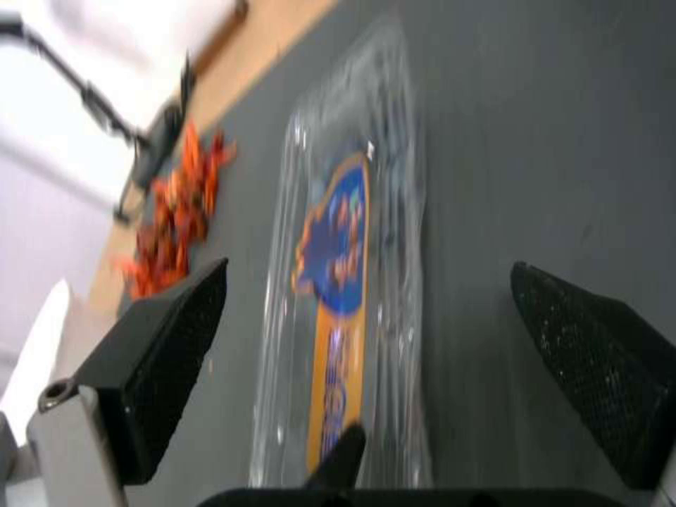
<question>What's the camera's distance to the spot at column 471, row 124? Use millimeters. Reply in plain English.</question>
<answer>The distance between the lens and the spot at column 471, row 124 is 202 mm.</answer>
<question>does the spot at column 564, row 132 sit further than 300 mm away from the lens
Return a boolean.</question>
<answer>false</answer>
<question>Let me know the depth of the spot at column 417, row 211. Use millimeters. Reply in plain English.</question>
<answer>Relative to the camera, the spot at column 417, row 211 sits at a depth of 209 mm.</answer>
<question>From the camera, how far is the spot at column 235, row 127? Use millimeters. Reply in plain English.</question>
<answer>In this image, the depth of the spot at column 235, row 127 is roughly 476 mm.</answer>
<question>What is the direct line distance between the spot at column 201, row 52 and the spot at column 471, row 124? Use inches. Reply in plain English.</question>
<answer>The segment joining the spot at column 201, row 52 and the spot at column 471, row 124 has a length of 24.0 in.</answer>
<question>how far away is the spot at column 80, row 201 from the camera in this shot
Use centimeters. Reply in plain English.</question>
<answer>From the lens, the spot at column 80, row 201 is about 109.8 cm away.</answer>
